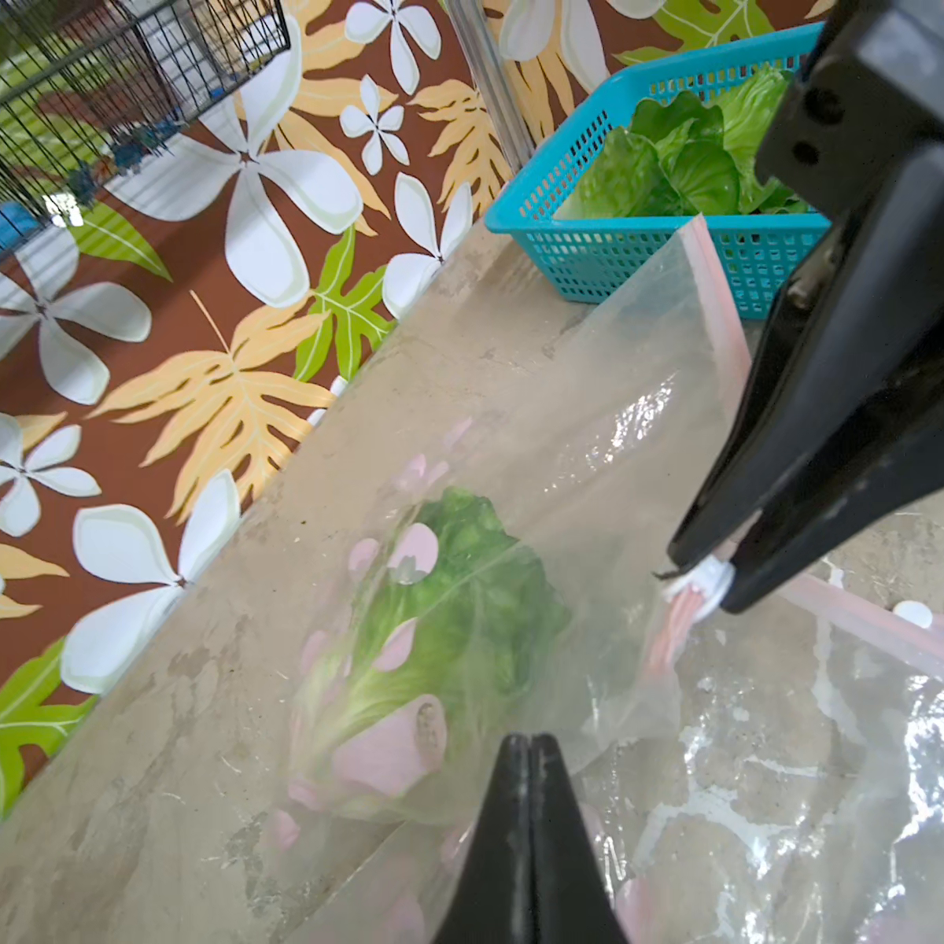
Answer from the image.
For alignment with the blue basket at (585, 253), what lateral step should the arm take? 5 cm to the right.
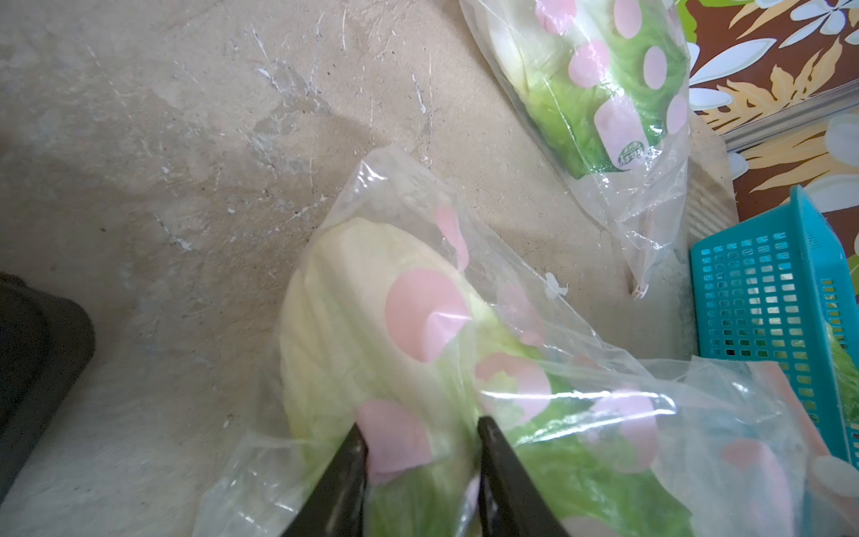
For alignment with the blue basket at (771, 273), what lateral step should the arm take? 37 cm to the right.
